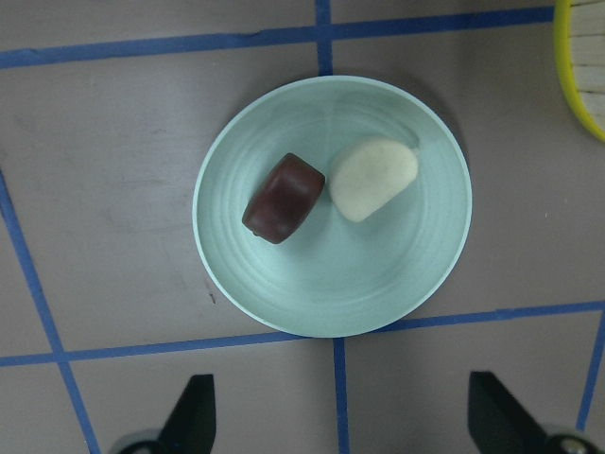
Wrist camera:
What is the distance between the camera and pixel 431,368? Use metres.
About 0.399 m.

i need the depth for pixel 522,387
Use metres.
About 0.413 m.

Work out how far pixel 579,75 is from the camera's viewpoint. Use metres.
About 0.278 m.

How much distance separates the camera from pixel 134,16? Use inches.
About 10.9 in.

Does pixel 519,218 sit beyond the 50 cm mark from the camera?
No.

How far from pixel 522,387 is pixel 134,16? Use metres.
About 0.445 m.

